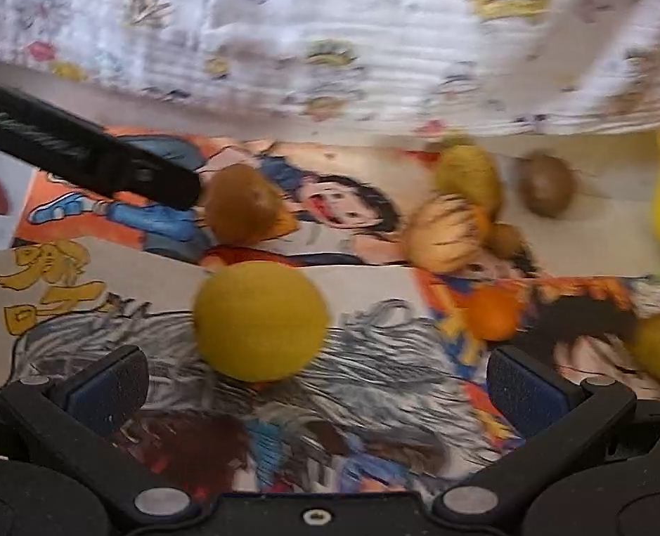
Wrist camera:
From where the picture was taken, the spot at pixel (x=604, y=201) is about fifty-two centimetres away.
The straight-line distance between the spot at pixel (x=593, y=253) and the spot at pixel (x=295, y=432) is thirty-three centimetres.
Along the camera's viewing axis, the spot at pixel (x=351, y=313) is twenty-eight centimetres out.
